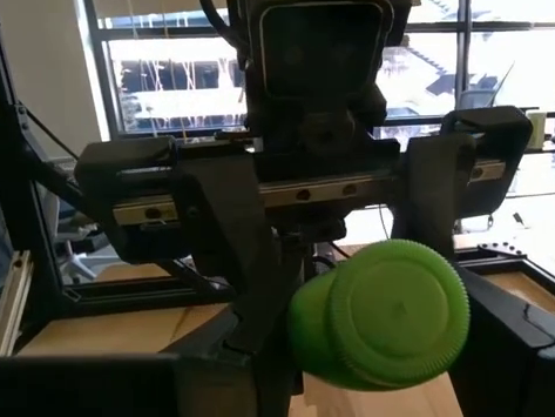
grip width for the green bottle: 25 mm
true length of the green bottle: 36 mm
